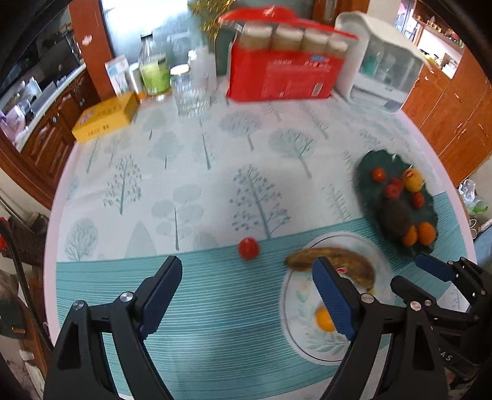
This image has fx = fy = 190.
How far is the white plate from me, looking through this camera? 7.9 in
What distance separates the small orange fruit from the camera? 7.4 in
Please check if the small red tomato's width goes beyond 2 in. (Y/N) N
